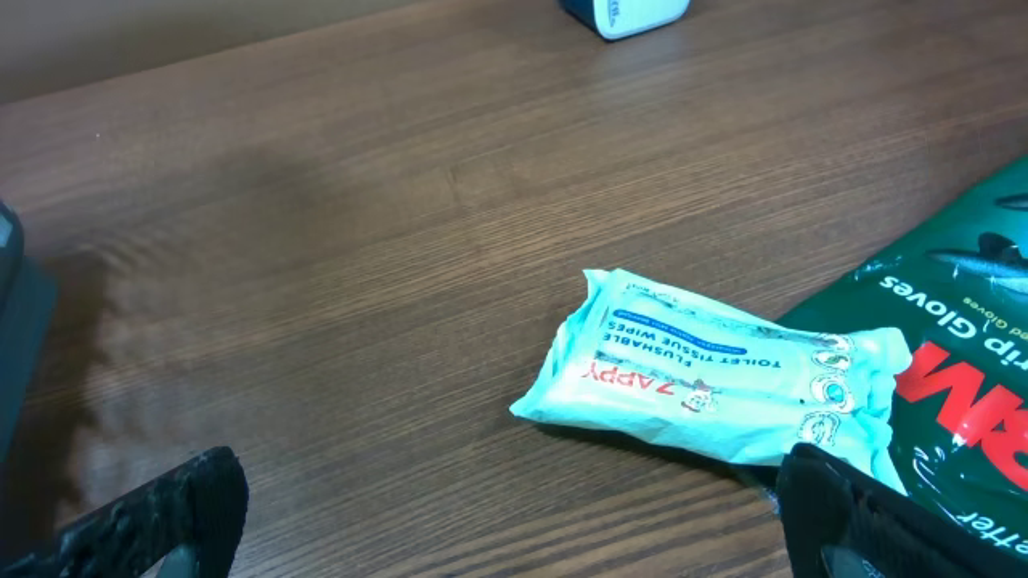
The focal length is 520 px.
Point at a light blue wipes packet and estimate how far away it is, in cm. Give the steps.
Position in the image: (672, 370)
Edges: (706, 455), (738, 309)
Span in the image = sqrt((738 - 706)**2 + (455 - 309)**2) = 149 px
Actual span ~ 5.7 cm
Distance = focal length * actual span / span in the image = 520 * 5.7 / 149 = 19.9 cm
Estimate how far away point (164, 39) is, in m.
0.476
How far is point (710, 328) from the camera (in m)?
0.193
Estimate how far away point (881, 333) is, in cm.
18.5
